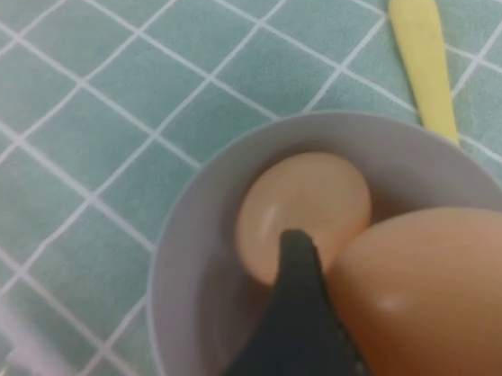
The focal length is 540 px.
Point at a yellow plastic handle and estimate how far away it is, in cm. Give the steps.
Location: (424, 49)
Edges: (406, 72), (446, 62)
Size in pixels = √((446 − 406)² + (72 − 62)²) = 41 px
Actual size ≈ 1.9 cm
Depth = focal length × actual size / size in pixels = 540 × 1.9 / 41 = 25.0 cm
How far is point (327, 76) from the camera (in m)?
0.273
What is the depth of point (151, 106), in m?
0.275
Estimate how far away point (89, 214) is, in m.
0.249
